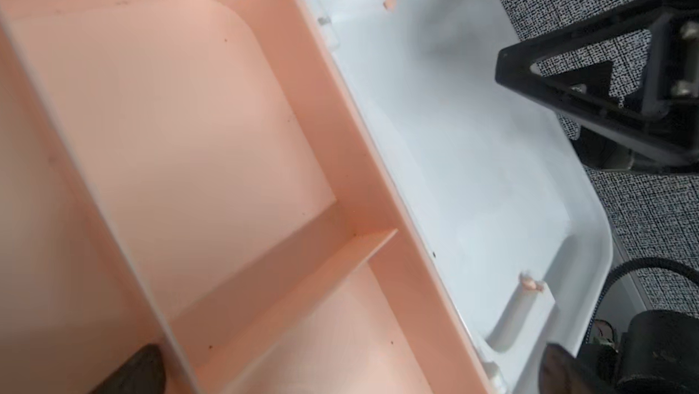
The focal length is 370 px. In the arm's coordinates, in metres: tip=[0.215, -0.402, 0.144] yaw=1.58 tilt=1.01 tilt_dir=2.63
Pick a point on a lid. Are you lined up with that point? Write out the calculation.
Lid: pixel (485, 171)
Where the gripper would land, going straight down: (271, 348)
Error right in the picture: about 0.125 m
Error up in the picture: about 0.079 m
Picture right, in the arm's axes = (cos(yaw), sin(yaw)) = (cos(1.58), sin(1.58)) = (-0.009, 1.000)
Picture up, in the arm's axes = (-sin(yaw), cos(yaw)) = (-1.000, -0.009)
Move = error right * picture right + error up * picture up = 0.125 * (-0.009, 1.000) + 0.079 * (-1.000, -0.009) = (-0.080, 0.124) m
New position = tip + move = (0.215, -0.402) + (-0.080, 0.124) = (0.135, -0.278) m
Length of the move = sqrt((-0.080)^2 + 0.124^2) = 0.148 m
Lined up (within 0.02 m)? 0.148 >= 0.02, so no
